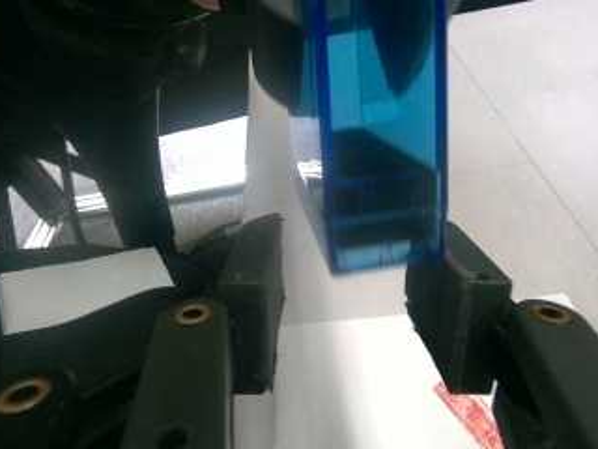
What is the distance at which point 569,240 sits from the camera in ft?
0.723

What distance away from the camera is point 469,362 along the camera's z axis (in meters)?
0.076

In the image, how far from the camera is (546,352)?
0.197 feet

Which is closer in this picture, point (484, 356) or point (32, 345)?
point (484, 356)

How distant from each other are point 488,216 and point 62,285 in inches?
11.14

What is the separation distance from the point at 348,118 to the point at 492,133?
10.53 inches

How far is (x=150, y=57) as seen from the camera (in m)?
0.280

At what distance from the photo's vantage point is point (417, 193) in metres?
0.068

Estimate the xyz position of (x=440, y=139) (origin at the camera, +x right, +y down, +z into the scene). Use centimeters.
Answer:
(2.3, -1.4, 6.5)

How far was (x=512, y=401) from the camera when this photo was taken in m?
0.068

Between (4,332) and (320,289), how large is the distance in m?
0.188

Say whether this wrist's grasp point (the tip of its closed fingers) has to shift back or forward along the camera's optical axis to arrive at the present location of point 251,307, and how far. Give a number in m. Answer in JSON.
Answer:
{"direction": "back", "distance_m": 0.040}

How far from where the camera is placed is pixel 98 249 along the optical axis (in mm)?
343

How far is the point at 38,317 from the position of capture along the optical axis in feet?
0.830

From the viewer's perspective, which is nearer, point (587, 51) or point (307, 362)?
point (307, 362)

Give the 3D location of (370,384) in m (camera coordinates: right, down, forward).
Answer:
(0.033, 0.074, 0.188)

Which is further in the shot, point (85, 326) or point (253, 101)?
point (253, 101)

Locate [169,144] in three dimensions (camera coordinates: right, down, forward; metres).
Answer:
(-0.498, -0.305, 1.570)

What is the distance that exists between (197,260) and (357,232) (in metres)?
0.321

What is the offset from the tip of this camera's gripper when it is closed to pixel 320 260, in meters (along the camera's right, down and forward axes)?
(0.001, 0.015, 0.129)

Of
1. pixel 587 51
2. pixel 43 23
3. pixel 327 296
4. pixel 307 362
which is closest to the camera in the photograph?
pixel 307 362

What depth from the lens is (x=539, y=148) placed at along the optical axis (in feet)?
0.895

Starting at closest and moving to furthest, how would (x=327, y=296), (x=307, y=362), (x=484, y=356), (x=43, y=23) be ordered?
(x=484, y=356), (x=307, y=362), (x=327, y=296), (x=43, y=23)

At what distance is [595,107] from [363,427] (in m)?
0.282

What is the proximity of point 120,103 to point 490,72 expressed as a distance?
12.40 inches

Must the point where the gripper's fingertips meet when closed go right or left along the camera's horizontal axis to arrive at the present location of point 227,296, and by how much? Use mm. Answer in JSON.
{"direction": "left", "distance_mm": 24}

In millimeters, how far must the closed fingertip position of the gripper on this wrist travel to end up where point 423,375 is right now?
108
